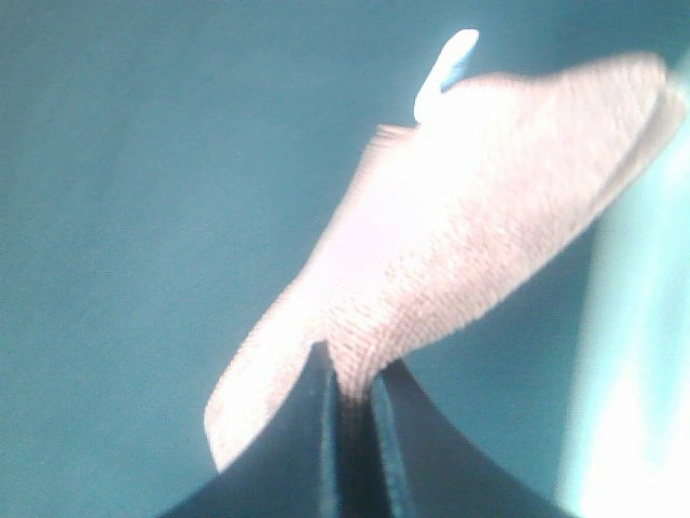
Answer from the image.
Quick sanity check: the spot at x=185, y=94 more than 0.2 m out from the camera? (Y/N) Y
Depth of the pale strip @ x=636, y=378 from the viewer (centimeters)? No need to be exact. 38
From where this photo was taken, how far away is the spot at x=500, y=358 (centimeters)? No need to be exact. 40
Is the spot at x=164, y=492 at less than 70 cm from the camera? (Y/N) Y
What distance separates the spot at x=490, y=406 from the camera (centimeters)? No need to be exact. 40
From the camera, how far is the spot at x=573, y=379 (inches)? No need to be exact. 15
